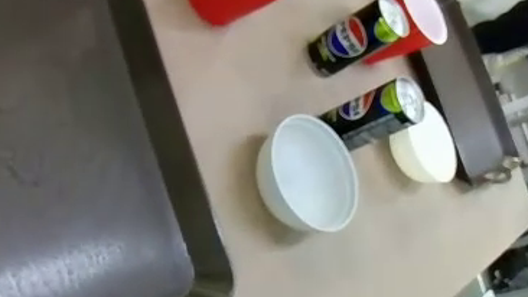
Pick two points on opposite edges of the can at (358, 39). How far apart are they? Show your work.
Real span ≈ 5.0 cm
Opposite edges: (346, 17), (367, 55)
Span in pixels = √((367 - 346)² + (55 - 17)²) = 43 px
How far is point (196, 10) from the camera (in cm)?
49.2
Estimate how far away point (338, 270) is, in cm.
55.8
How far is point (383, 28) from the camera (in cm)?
53.7
